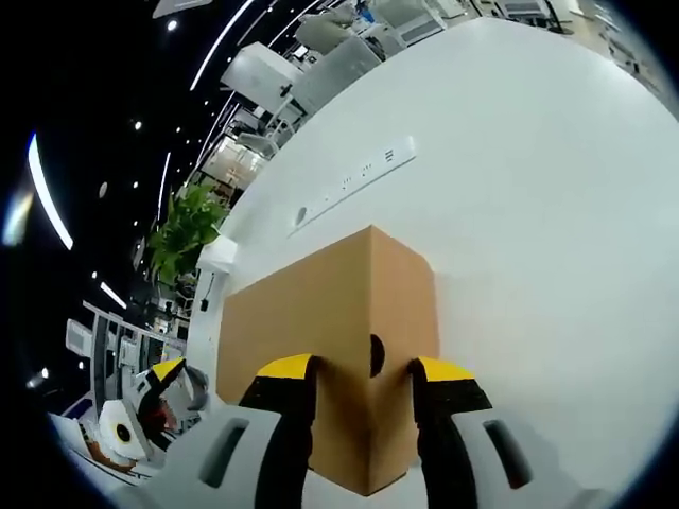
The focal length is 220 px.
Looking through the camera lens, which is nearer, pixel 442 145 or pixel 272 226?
pixel 442 145

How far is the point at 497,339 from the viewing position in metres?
0.134

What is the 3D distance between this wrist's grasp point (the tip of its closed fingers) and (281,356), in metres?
0.064

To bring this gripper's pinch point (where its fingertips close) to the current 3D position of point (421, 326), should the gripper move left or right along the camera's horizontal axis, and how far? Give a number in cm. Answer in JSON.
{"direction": "right", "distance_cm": 3.3}

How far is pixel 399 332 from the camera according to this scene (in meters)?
0.115

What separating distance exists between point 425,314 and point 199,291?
1.490m

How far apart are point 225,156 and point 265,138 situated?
147.29 inches

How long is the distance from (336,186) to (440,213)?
21.5 centimetres

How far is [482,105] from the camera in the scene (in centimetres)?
20.8

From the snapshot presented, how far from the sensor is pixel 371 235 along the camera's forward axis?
12.5 cm

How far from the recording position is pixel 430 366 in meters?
0.096

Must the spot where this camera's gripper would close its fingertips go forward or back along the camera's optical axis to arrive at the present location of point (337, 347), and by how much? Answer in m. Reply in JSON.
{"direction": "back", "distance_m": 0.020}

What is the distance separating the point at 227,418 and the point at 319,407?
58 mm

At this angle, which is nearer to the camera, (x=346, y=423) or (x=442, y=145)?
(x=346, y=423)

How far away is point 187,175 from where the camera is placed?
4.455 m

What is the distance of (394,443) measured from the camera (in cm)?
8.3

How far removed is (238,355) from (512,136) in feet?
1.254

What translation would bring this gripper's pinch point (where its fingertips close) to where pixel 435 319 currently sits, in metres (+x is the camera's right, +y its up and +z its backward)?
(0.056, 0.006, -0.042)

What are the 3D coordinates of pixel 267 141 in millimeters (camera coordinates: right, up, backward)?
(-910, 1255, -2029)

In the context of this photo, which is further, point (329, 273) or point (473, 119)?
point (473, 119)

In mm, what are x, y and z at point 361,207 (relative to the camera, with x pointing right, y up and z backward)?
(11, 72, -306)

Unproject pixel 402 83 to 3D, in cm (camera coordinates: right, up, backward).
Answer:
(10.9, 38.9, -37.3)

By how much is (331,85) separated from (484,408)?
1135 millimetres

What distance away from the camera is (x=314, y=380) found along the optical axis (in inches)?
3.79

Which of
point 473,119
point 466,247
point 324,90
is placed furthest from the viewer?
point 324,90

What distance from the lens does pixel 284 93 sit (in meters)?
3.856

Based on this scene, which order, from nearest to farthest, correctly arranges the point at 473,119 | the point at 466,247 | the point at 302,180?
1. the point at 466,247
2. the point at 473,119
3. the point at 302,180
